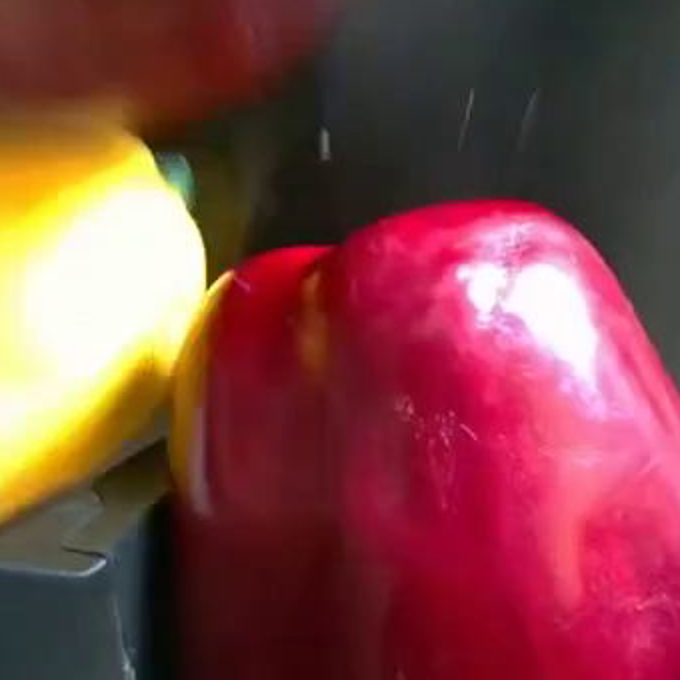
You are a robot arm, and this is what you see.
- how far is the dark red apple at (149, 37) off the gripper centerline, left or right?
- 3.4 centimeters left
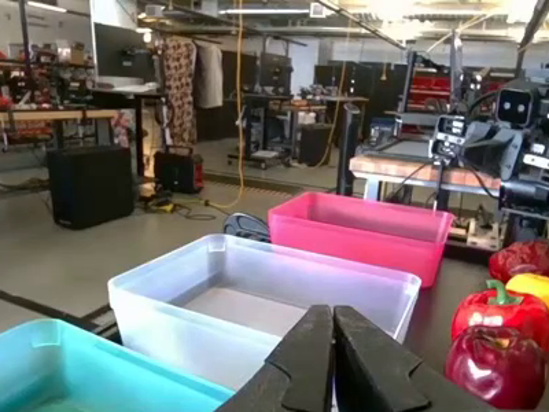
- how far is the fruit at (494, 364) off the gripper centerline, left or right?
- 14.5 centimeters right
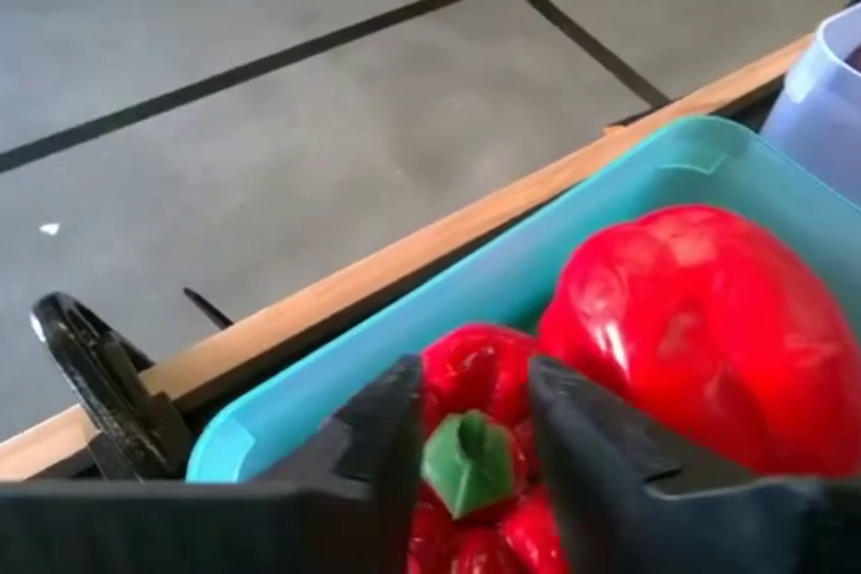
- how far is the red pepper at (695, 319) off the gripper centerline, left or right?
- 5.2 centimeters right
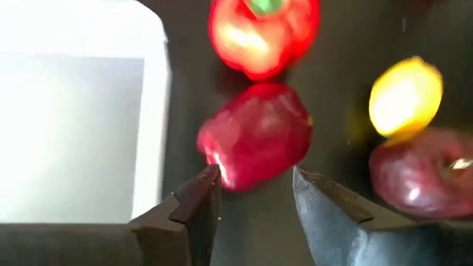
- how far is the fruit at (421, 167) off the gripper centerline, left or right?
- 11.3 centimeters right
